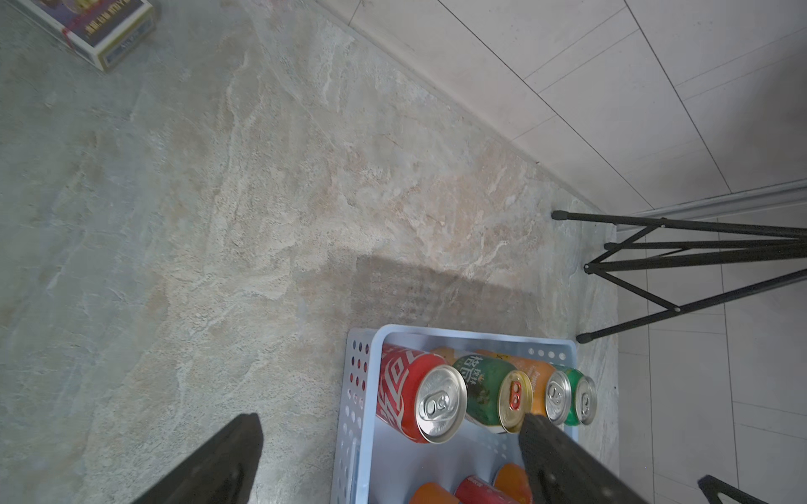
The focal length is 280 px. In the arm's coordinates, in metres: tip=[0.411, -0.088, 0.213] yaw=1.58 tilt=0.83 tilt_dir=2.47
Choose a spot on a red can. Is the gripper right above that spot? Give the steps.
Red can: pixel (406, 389)
Where the gripper would land: (269, 351)
Gap right in the picture ≈ 0.076 m
Gap up in the picture ≈ -0.020 m
Picture right, in the arm's axes = (cos(yaw), sin(yaw)) = (cos(1.58), sin(1.58)) = (-0.009, 1.000)
Picture up, in the arm's axes = (-sin(yaw), cos(yaw)) = (-1.000, -0.009)
Move = gap right · picture right + gap up · picture up = 0.076 · (-0.009, 1.000) + (-0.020) · (-1.000, -0.009) = (0.019, 0.076) m
Goal = tip + move = (0.411, -0.088) + (0.019, 0.076) = (0.430, -0.012) m
Length of the move = √(0.019² + 0.076²) = 0.078 m
Lined up (within 0.02 m)? 0.078 ≥ 0.02, so no
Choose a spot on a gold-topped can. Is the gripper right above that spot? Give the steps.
Gold-topped can: pixel (480, 389)
Where the gripper would land: (269, 351)
Gap right in the picture ≈ 0.166 m
Gap up in the picture ≈ -0.035 m
Picture right, in the arm's axes = (cos(yaw), sin(yaw)) = (cos(1.58), sin(1.58)) = (-0.009, 1.000)
Picture up, in the arm's axes = (-sin(yaw), cos(yaw)) = (-1.000, -0.009)
Move = gap right · picture right + gap up · picture up = 0.166 · (-0.009, 1.000) + (-0.035) · (-1.000, -0.009) = (0.034, 0.166) m
Goal = tip + move = (0.411, -0.088) + (0.034, 0.166) = (0.445, 0.078) m
Length of the move = √(0.034² + 0.166²) = 0.169 m
Lined up (within 0.02 m)? 0.169 ≥ 0.02, so no
